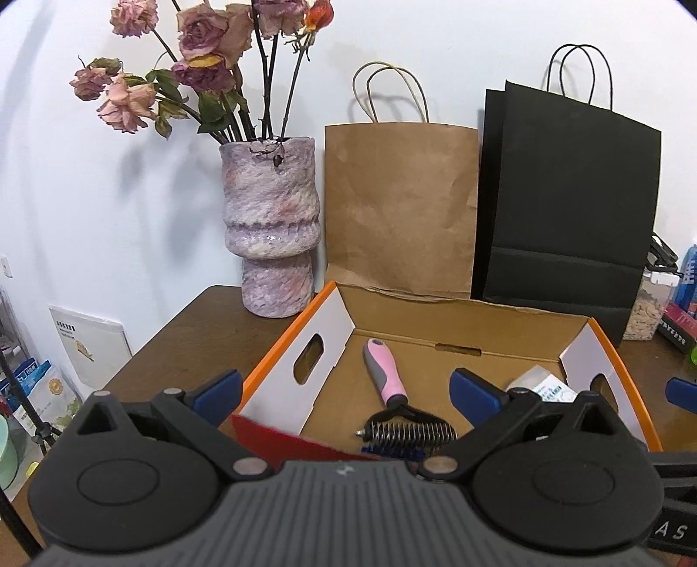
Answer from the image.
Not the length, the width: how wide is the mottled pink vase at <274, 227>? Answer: About 12.0 centimeters
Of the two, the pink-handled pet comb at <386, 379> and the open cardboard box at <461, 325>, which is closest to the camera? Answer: The pink-handled pet comb
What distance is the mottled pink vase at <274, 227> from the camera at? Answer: About 37.2 centimeters
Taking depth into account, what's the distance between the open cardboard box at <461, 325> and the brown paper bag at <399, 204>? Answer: About 16.4 centimeters
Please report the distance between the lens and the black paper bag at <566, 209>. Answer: About 31.0 centimeters
